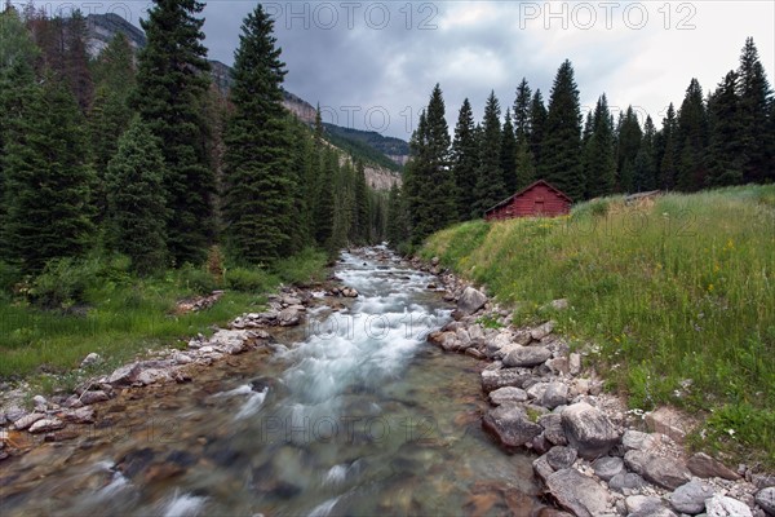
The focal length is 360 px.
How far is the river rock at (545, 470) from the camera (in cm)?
482.4
